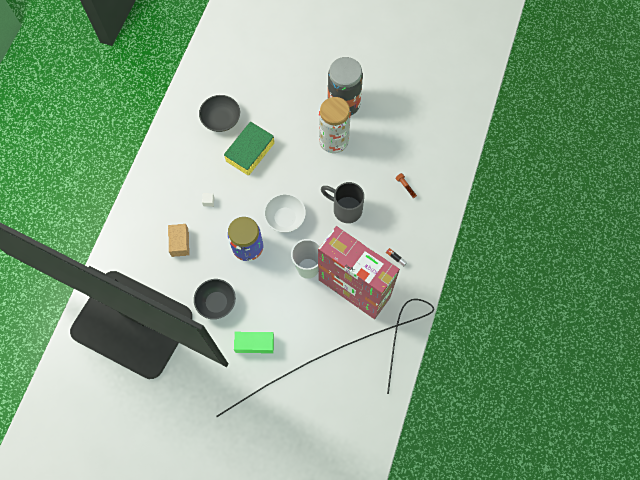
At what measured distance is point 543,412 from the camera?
224.5 centimetres

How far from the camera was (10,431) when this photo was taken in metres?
1.458

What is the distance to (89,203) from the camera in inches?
98.08

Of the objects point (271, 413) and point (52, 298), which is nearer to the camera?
point (271, 413)

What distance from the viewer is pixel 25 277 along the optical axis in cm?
240.0

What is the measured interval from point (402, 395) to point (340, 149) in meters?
0.566

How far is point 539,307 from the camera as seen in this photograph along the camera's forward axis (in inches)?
92.93

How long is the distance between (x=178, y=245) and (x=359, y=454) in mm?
577

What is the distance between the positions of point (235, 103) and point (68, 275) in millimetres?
624

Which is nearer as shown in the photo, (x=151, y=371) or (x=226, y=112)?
(x=151, y=371)

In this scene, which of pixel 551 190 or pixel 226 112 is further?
pixel 551 190

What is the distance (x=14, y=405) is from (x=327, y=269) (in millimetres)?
1340

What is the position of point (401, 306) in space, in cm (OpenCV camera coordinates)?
(17.4, 14.2, 154.5)

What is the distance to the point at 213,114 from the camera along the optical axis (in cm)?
170.3

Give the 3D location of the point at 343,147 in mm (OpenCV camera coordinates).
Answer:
(54, -211, 1654)

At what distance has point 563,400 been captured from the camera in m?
2.258

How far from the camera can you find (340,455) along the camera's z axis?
1.441 m

